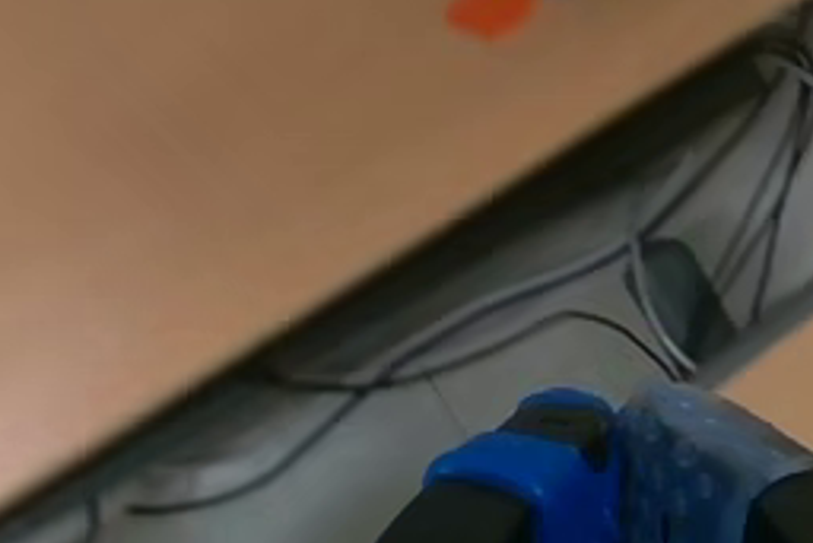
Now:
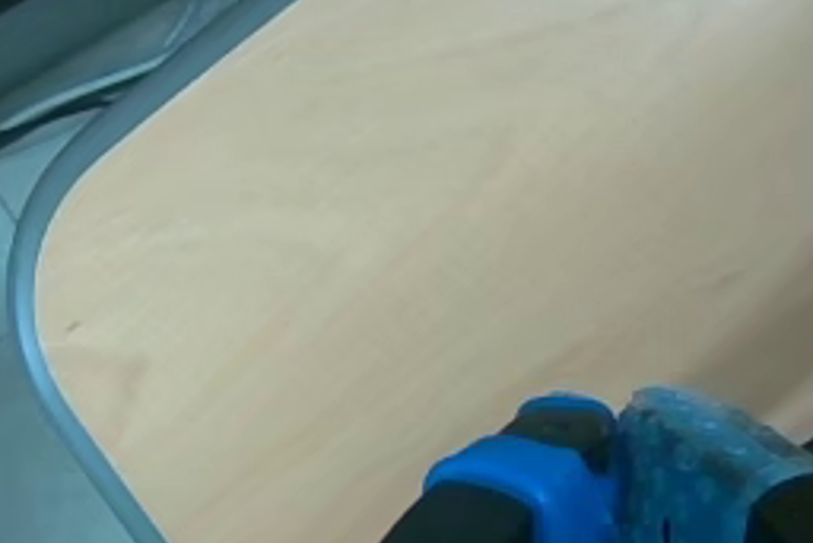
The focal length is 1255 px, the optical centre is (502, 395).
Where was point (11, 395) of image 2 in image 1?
out of view
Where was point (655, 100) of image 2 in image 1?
out of view
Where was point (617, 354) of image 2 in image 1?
out of view
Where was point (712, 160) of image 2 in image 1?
out of view
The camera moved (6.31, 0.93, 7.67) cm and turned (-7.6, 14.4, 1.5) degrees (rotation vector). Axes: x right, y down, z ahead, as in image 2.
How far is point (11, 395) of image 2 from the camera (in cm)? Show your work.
Same point in image 1: out of view, so can't triangulate
Depth ≈ 109.4 cm
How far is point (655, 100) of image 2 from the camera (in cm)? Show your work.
Same point in image 1: out of view, so can't triangulate
Depth ≈ 32.7 cm
